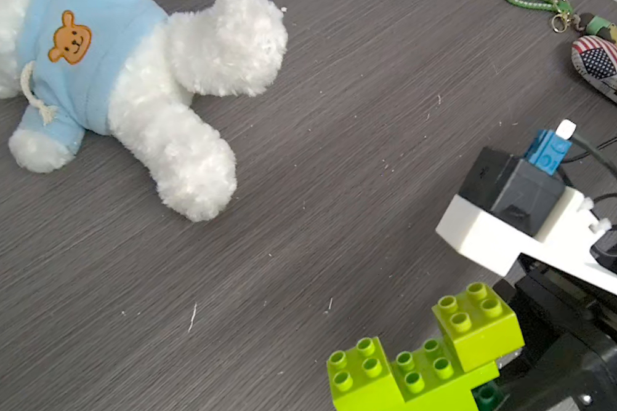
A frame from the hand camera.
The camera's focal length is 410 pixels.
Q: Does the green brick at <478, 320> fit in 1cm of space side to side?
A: No
